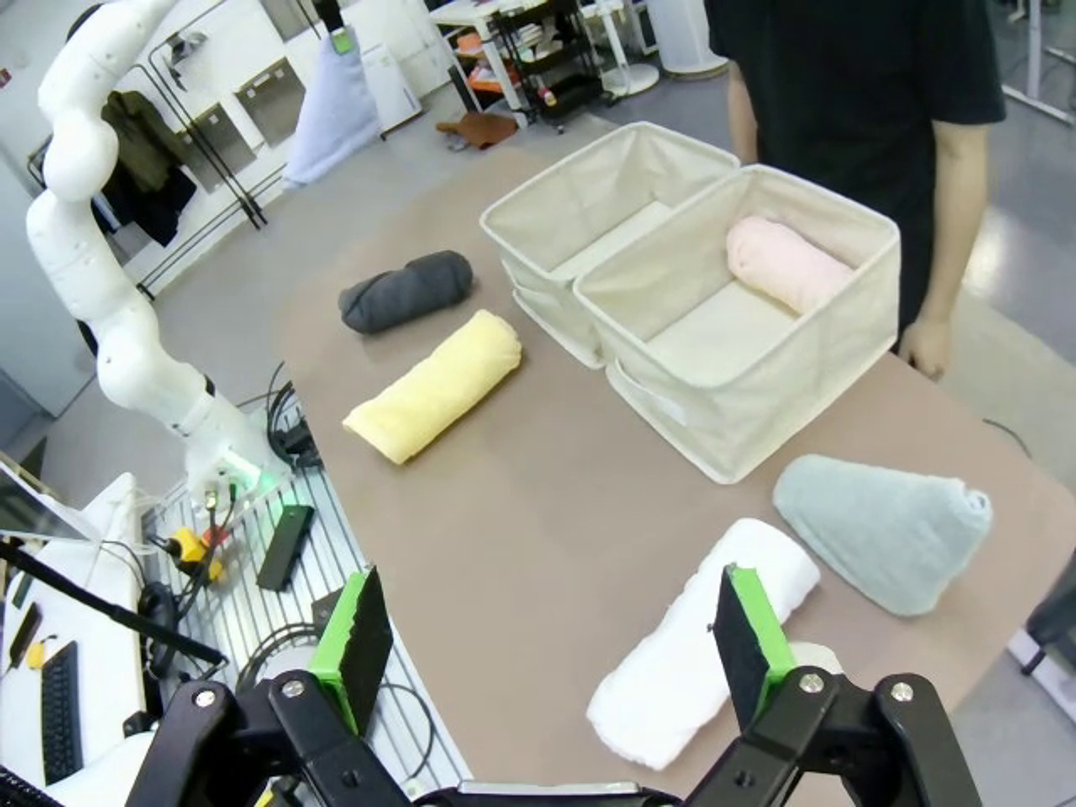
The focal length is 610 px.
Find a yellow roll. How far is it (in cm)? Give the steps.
Pixel: (406, 419)
Edges: (370, 443), (513, 331)
Size in pixels = sqrt((513 - 370)^2 + (443 - 331)^2) = 182 px
Physical size: about 21.7 cm
Distance = focal length * physical size / size in pixels = 610 * 21.7 / 182 = 72.7 cm
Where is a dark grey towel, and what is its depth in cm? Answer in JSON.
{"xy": [434, 281], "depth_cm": 85.8}
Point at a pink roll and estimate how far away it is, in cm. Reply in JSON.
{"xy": [775, 261], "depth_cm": 62.4}
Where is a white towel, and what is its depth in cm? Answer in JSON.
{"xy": [666, 690], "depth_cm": 41.4}
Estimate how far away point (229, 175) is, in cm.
367.5
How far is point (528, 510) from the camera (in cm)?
63.8
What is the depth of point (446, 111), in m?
3.765
